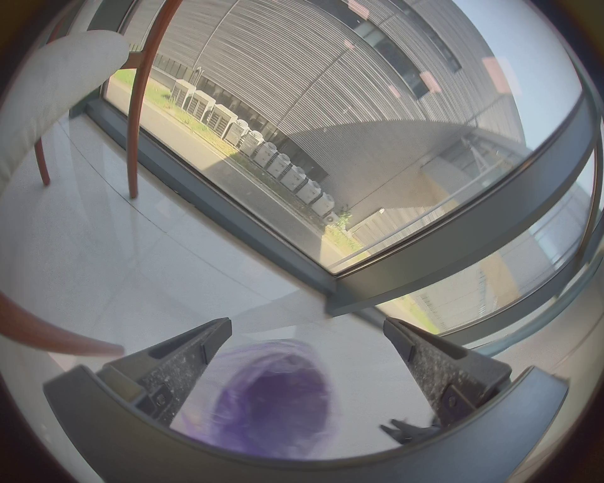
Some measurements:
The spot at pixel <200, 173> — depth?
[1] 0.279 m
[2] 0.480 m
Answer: [2] 0.480 m
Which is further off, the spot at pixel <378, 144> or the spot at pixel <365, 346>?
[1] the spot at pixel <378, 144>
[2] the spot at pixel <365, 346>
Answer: [2] the spot at pixel <365, 346>
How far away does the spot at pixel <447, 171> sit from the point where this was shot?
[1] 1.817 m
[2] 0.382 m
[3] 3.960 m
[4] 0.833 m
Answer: [2] 0.382 m
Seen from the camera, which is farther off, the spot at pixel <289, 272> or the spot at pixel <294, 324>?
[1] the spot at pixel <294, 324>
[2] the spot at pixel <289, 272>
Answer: [2] the spot at pixel <289, 272>
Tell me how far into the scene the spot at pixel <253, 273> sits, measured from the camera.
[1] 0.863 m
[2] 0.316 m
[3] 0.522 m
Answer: [3] 0.522 m
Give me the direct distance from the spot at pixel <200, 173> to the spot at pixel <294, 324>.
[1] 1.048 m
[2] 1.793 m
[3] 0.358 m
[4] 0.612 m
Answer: [4] 0.612 m
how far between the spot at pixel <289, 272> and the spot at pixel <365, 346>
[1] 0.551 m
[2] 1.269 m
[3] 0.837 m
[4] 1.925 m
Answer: [1] 0.551 m
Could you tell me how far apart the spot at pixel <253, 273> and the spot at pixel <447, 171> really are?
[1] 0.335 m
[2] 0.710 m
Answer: [2] 0.710 m
